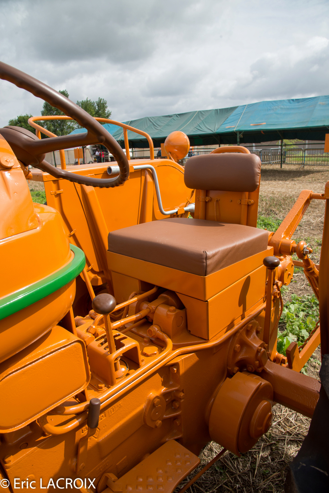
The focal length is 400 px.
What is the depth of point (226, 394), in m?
1.25
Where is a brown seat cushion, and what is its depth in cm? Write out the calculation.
Location: (188, 244)
Endpoints: (108, 242), (266, 245)
Apparent span = sqrt((266 - 108)**2 + (245 - 242)**2) = 158 px
Real span ~ 51.5 cm
Distance = focal length * real span / apparent span = 400 * 51.5 / 158 = 130.4 cm
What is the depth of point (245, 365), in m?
1.40
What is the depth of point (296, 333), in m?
1.98
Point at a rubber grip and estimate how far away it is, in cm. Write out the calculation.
Location: (93, 413)
Endpoints: (91, 427), (95, 398)
Apparent span = sqrt((95 - 91)**2 + (427 - 398)**2) = 29 px
Real span ~ 6.8 cm
Distance = focal length * real span / apparent span = 400 * 6.8 / 29 = 93.8 cm
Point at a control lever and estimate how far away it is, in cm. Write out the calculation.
Location: (268, 307)
Endpoints: (266, 349), (271, 256)
Apparent span = sqrt((271 - 266)**2 + (349 - 256)**2) = 93 px
Real span ~ 30.6 cm
Distance = focal length * real span / apparent span = 400 * 30.6 / 93 = 131.6 cm
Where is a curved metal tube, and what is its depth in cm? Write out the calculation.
Location: (138, 378)
Endpoints: (44, 429), (264, 307)
Apparent span = sqrt((264 - 44)**2 + (429 - 307)**2) = 252 px
Real span ~ 65.2 cm
Distance = focal length * real span / apparent span = 400 * 65.2 / 252 = 103.5 cm
